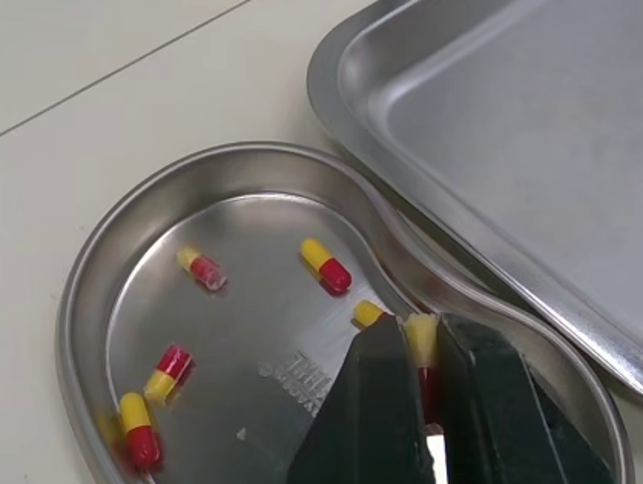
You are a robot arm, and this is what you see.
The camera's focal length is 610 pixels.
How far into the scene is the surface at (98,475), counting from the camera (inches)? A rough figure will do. Close to 7 inches.
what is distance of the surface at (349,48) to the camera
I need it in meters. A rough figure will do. Depth: 0.24 meters.
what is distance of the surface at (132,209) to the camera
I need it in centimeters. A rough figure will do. Its depth is about 21 centimeters.
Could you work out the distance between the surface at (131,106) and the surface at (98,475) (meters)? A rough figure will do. About 0.16 meters.
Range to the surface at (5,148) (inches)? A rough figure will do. Depth: 10 inches.
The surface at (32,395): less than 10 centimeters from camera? no
